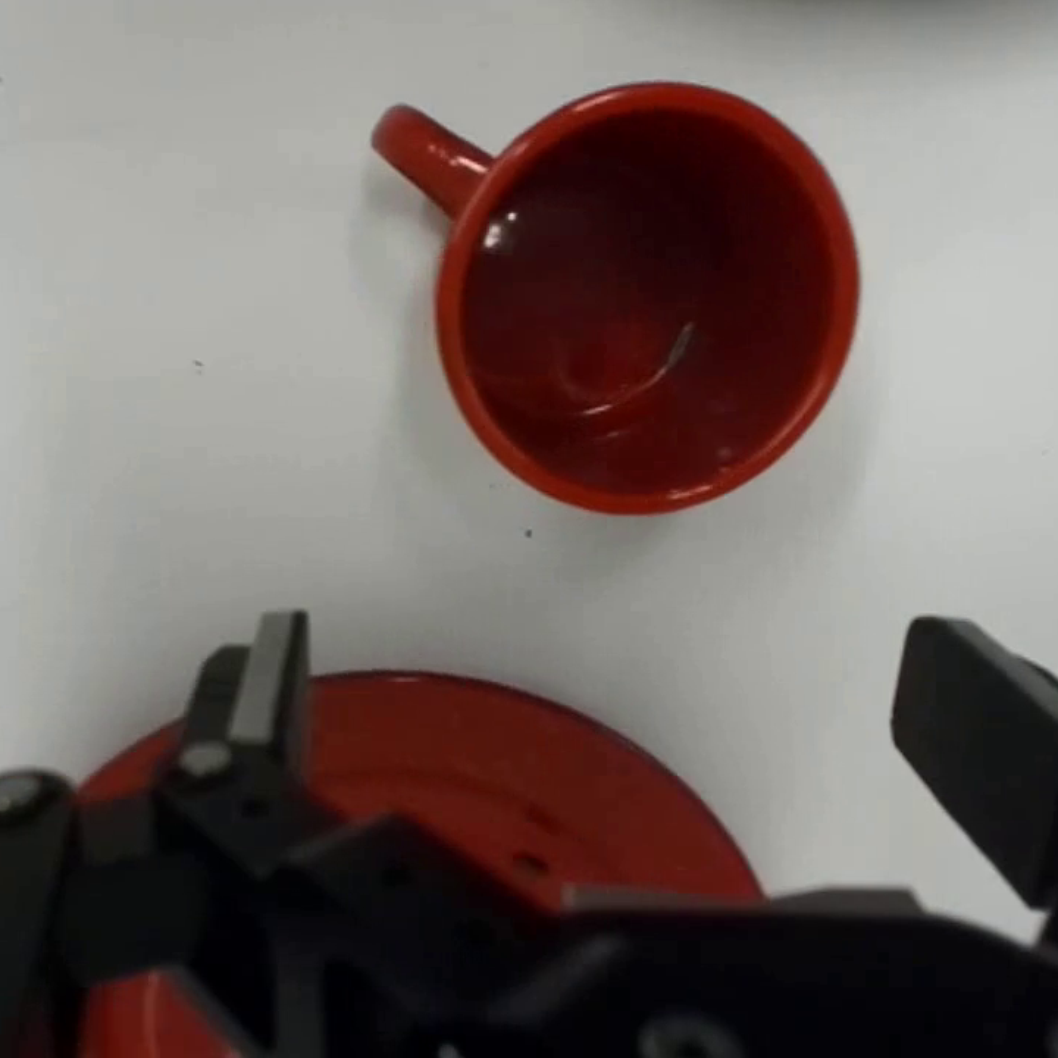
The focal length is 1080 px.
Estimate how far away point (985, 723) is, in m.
0.14
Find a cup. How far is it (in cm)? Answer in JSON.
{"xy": [650, 310], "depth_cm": 30.6}
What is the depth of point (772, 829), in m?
0.35
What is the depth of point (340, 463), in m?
0.32
